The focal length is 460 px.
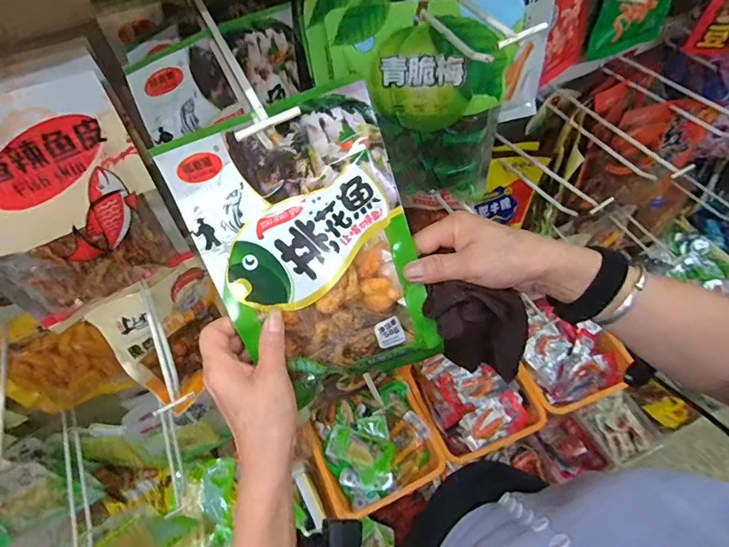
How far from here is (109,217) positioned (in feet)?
1.408

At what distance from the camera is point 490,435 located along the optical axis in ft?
3.961

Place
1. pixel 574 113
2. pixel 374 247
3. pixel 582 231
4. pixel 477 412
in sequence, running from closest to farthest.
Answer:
pixel 374 247
pixel 574 113
pixel 582 231
pixel 477 412

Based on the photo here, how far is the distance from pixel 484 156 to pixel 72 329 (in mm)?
610

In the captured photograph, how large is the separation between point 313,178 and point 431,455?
3.295 ft

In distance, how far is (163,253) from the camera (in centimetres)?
50.5

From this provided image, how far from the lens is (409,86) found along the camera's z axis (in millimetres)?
466

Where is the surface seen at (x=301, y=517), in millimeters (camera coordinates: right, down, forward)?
(-147, 571, 1066)

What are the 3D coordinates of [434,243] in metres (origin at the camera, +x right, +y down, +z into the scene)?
(0.059, -0.026, 0.385)

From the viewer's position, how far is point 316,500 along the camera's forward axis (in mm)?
1110

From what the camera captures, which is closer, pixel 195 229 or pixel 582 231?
pixel 195 229

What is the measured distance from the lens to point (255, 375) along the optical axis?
1.162ft

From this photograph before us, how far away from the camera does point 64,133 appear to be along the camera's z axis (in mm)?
371

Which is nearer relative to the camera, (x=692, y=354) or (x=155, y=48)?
(x=692, y=354)

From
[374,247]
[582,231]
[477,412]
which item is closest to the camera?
[374,247]

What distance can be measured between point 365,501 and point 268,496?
34.67 inches

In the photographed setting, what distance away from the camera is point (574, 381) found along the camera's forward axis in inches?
50.94

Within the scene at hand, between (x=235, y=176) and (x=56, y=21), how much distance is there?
10.94 inches

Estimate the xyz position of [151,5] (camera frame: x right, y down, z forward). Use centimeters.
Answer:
(-20.4, -25.6, 43.5)

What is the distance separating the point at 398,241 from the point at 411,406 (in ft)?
3.066

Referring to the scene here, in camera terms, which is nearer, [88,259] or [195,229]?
[195,229]

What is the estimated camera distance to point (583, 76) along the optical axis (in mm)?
877

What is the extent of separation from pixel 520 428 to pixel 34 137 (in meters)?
1.205
